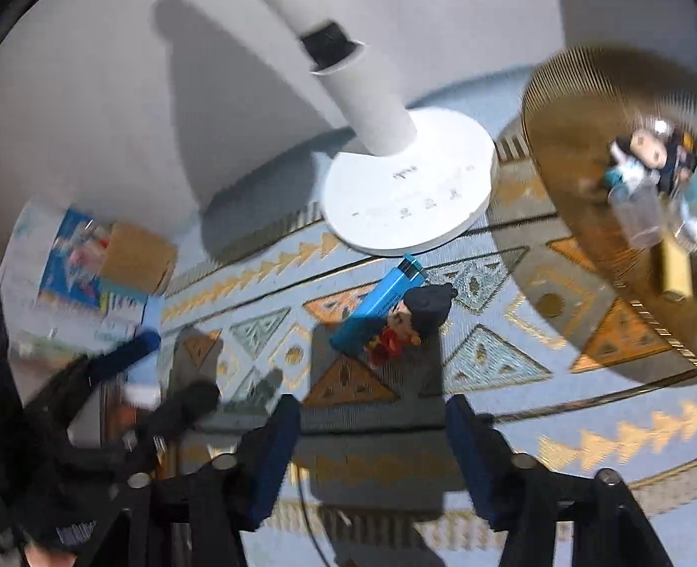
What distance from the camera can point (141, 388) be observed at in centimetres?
35.3

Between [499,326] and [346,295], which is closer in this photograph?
[499,326]

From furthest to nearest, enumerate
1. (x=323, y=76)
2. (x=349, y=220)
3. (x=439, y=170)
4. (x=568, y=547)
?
(x=349, y=220) > (x=439, y=170) > (x=323, y=76) > (x=568, y=547)

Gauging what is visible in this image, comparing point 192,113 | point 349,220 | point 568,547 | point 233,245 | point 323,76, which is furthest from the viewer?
point 233,245

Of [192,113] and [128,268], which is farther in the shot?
[128,268]

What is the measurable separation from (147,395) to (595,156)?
0.559 metres

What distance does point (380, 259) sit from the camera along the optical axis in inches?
9.56

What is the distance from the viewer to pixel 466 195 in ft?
0.674

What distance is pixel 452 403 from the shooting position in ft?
0.340

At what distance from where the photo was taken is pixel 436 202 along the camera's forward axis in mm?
216

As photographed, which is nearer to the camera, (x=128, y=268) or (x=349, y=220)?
(x=349, y=220)

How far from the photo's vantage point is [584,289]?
0.156m

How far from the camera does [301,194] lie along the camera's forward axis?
0.324m

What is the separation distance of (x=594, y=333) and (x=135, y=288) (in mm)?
559

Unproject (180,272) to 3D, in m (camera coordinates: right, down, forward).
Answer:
(-0.254, -0.022, 0.418)

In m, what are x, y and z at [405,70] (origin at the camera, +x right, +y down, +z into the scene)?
(0.051, -0.211, 0.247)

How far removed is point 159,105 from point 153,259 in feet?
0.770

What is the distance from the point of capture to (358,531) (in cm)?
16.9

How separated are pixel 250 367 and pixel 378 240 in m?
0.165

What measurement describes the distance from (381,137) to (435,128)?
5.0cm

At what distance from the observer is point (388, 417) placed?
194 millimetres

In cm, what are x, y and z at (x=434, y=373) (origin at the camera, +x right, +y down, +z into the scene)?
(5.6, 5.8, 19.0)

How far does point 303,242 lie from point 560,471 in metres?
0.280
